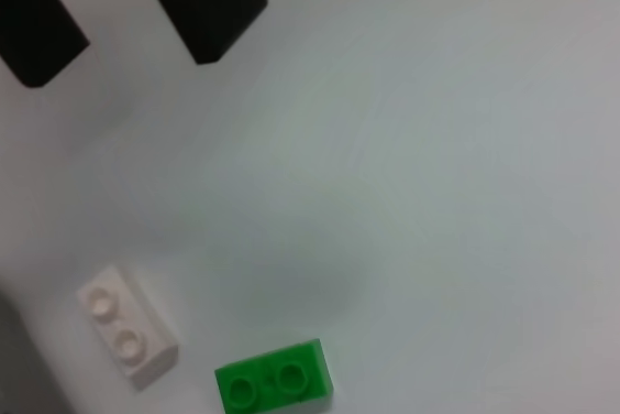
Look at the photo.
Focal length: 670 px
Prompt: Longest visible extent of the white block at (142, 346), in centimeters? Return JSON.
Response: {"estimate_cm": 3.6}

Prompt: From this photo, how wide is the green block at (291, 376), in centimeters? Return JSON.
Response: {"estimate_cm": 1.5}

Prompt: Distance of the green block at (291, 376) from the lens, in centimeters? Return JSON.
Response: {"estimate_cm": 18.9}

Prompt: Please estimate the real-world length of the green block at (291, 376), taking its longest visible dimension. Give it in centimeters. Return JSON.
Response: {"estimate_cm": 3.1}

